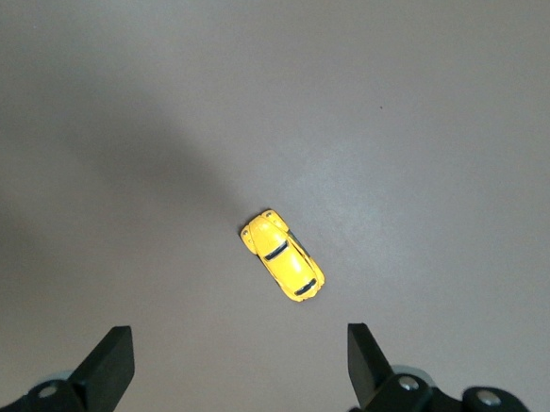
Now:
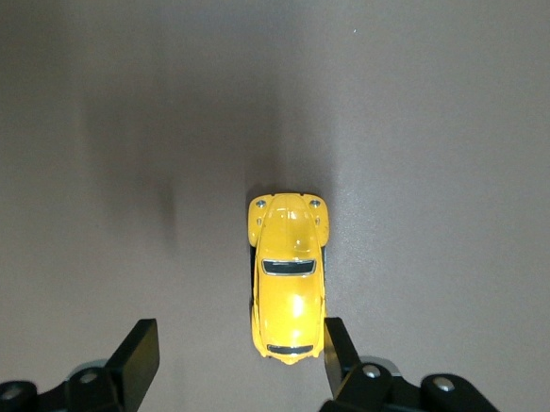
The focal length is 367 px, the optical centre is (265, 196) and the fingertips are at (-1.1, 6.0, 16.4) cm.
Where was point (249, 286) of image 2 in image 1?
[270, 273]
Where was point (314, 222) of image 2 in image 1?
[274, 223]
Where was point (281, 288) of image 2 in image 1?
[281, 262]
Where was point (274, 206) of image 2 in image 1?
[251, 229]
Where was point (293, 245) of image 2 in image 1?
[272, 240]
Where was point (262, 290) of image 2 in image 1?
[273, 269]
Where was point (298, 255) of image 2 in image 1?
[277, 242]
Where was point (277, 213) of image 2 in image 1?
[255, 231]
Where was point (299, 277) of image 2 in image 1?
[285, 252]
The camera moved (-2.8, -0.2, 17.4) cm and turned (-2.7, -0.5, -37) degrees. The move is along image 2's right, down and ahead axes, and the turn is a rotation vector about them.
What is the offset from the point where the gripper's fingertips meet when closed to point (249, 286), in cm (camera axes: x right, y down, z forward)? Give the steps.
Match in image 1: (270, 273)
Lens distortion: small
With the camera's turn undone = (270, 273) rotated by (2.7, 0.5, 37) degrees = (231, 245)
Shift in y = 245 - 286 = -41 px
Pixels from centre = 245 - 196 = 49 px
Depth = (focal length * move down - pixels from centre * move ahead) / shift = (367 * (-0.2) - 49 * 17.4) / (-41) = (-73.4 - 852.6) / (-41) = -926 / (-41) = 22.6 cm
Right of the camera = (x - centre x) * depth / focal length = (249 - 265) * 22.6 / 367 = -1.0 cm
Down from the camera = (y - centre y) * depth / focal length = (286 - 196) * 22.6 / 367 = 5.5 cm
Offset = (right, down, depth) - fingertips = (-1.0, 5.5, 22.6) - (-1.1, 6.0, 16.4) = (0.1, -0.5, 6.2) cm
Between the fingers? no
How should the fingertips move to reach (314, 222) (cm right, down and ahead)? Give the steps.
Match in image 1: (274, 223)
Lens distortion: small
With the camera's turn undone = (274, 223) rotated by (2.7, 0.5, 37) degrees = (264, 208)
Shift in x = 264 - 314 = -50 px
Pixels from centre = 264 - 265 = -1 px
Depth = (focal length * move right - pixels from centre * move ahead) / shift = (367 * (-2.8) - (-1) * 17.4) / (-50) = (-1027.6 - (-17.4)) / (-50) = -1010.2 / (-50) = 20.2 cm
Right of the camera = (x - centre x) * depth / focal length = (314 - 265) * 20.2 / 367 = 2.7 cm
Down from the camera = (y - centre y) * depth / focal length = (222 - 196) * 20.2 / 367 = 1.4 cm
Offset = (right, down, depth) - fingertips = (2.7, 1.4, 20.2) - (-1.1, 6.0, 16.4) = (3.8, -4.6, 3.8) cm
Between the fingers? no
